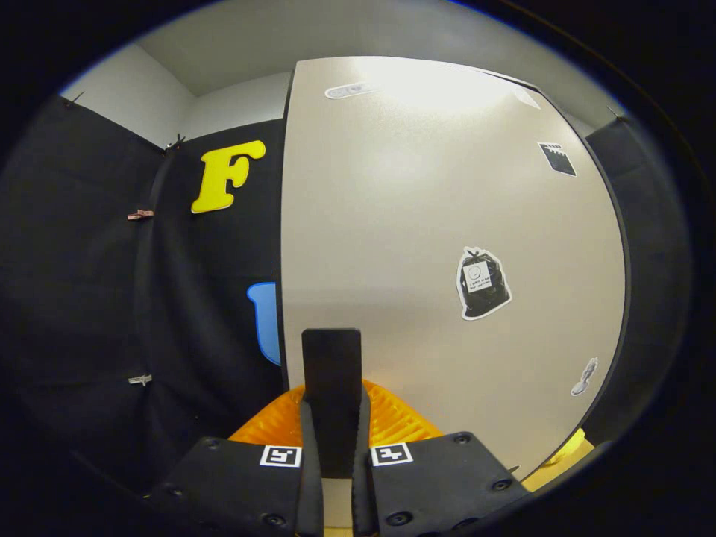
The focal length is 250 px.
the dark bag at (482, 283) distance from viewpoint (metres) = 0.153
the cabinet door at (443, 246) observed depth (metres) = 0.155
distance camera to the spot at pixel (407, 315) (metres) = 0.150
